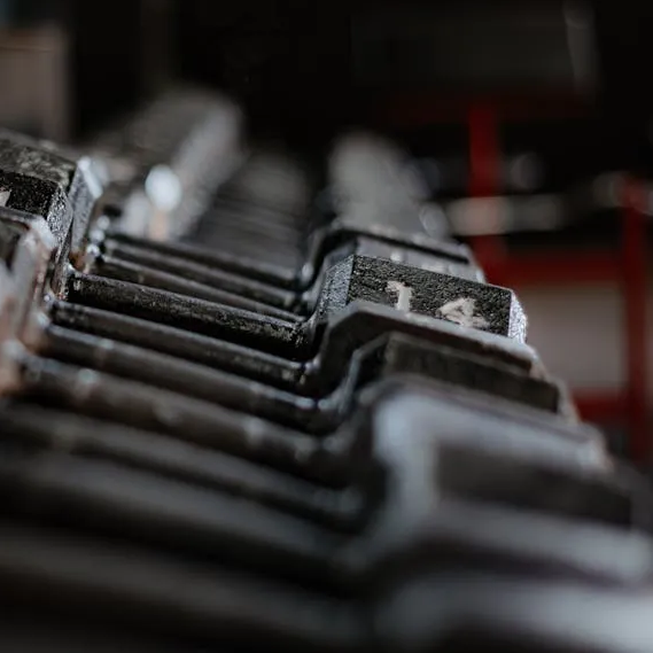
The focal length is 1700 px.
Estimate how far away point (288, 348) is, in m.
0.766
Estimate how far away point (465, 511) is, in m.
0.560
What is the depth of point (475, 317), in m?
0.740
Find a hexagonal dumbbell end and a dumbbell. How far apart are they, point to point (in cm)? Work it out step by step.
Hexagonal dumbbell end: pixel (424, 296), depth ≈ 75.0 cm
Dumbbell: pixel (240, 323), depth ≈ 77.2 cm
Gap in the image plane ≈ 8.1 cm
Depth gap = 77.2 - 75.0 = 2.2 cm
Straight-line distance = sqrt(gap in the image plane^2 + depth gap^2) = sqrt(8.1^2 + 2.2^2) = 8.4 cm
